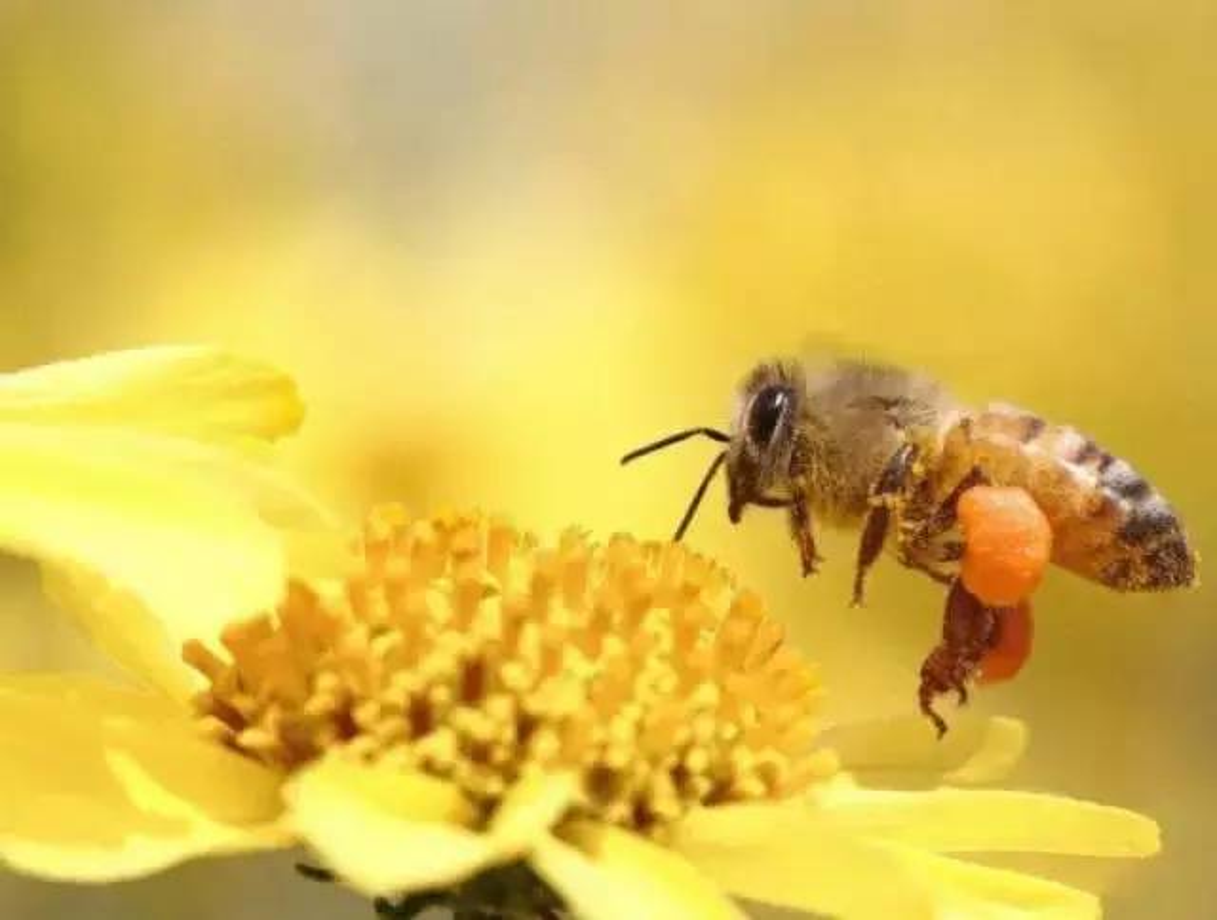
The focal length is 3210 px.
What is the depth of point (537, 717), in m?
0.067
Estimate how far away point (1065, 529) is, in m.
0.084
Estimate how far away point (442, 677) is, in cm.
6.7
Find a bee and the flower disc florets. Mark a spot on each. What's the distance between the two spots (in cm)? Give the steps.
Bee: pixel (919, 485), depth ≈ 8.5 cm
Flower disc florets: pixel (521, 673), depth ≈ 6.7 cm
Gap across the image ≈ 1.1 cm
Depth gap = 8.5 − 6.7 = 1.8 cm
Total distance = √(gap across the image² + depth gap²) = √(1.1² + 1.8²) = 2.1 cm
